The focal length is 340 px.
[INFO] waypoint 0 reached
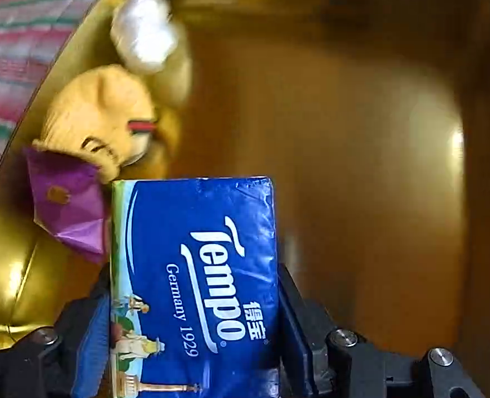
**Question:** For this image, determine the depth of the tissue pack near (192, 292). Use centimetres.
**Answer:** 9.5 cm

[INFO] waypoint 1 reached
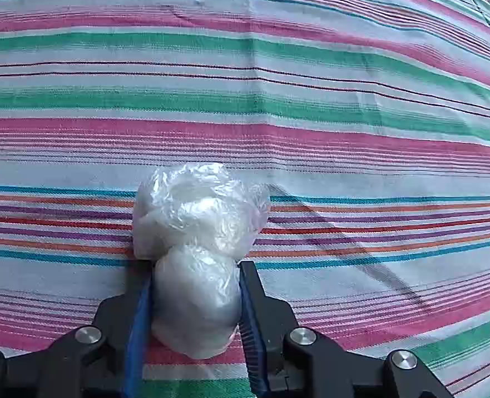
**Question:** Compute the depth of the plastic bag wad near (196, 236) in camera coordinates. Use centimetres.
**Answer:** 10.9 cm

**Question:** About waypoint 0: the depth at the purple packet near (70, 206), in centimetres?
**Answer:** 15.6 cm

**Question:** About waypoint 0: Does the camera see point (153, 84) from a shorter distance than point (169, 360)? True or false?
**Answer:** False

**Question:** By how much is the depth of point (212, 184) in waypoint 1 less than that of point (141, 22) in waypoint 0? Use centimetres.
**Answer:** 7.2 cm

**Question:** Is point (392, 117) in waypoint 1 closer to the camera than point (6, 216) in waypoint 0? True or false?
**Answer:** False

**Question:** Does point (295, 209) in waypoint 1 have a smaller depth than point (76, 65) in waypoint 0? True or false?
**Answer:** True

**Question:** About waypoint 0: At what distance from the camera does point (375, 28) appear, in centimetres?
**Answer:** 20.4 cm

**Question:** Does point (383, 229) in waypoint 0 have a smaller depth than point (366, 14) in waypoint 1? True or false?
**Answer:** True

